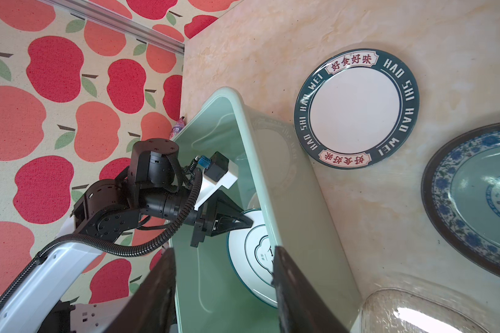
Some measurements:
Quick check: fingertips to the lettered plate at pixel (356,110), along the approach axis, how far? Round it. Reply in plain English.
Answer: Measured along the approach axis, the fingertips are short of the lettered plate at pixel (356,110) by 26 cm.
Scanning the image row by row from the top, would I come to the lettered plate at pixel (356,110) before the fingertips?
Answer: Yes.
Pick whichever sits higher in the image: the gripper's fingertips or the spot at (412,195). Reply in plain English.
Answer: In the image, the spot at (412,195) appears higher than the gripper's fingertips.
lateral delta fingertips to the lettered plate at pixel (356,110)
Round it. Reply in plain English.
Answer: The lateral shift required before the jaws line up with the lettered plate at pixel (356,110) is 22 cm to the right.
